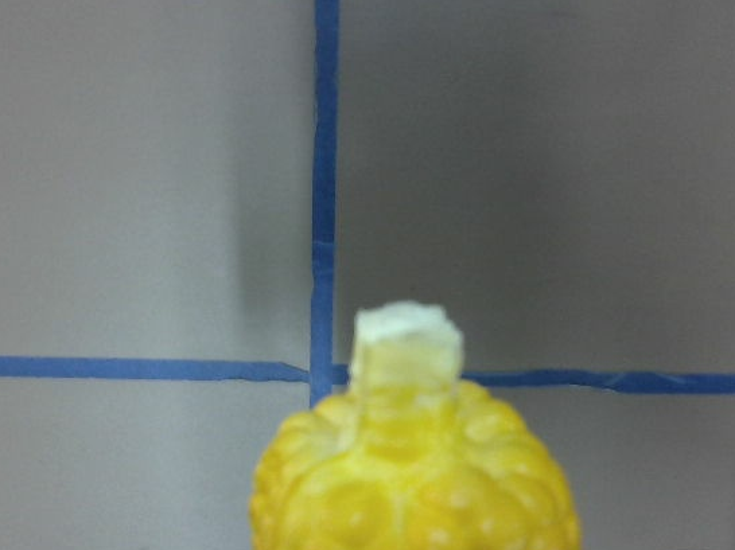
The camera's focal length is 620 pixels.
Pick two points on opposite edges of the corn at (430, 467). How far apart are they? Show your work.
True span ~ 5.8 cm
Endpoints: (257, 467), (559, 467)
Span in pixels = 559 - 257 = 302 px
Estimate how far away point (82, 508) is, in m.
0.302
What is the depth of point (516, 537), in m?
0.101
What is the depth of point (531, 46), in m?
0.261
